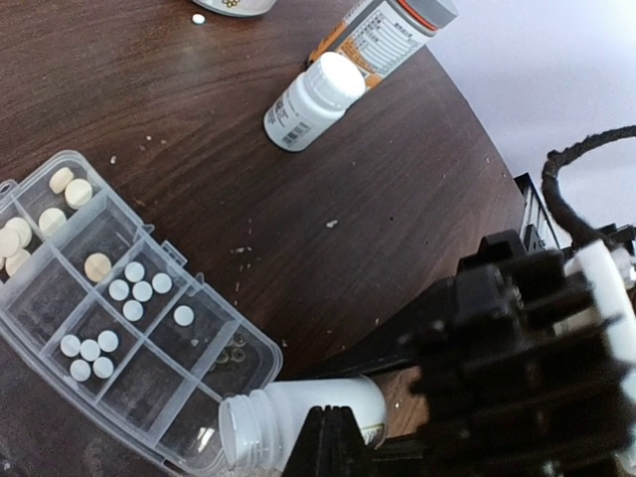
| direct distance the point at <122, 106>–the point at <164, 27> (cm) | 7.2 |
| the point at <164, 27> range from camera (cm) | 16.2 |
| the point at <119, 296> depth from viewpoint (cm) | 11.5 |
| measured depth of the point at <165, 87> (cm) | 15.4 |
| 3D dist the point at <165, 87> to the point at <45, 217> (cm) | 9.5 |
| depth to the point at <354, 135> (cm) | 23.6 |
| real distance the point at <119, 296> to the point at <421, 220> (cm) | 21.5 |
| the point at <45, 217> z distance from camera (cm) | 10.0 |
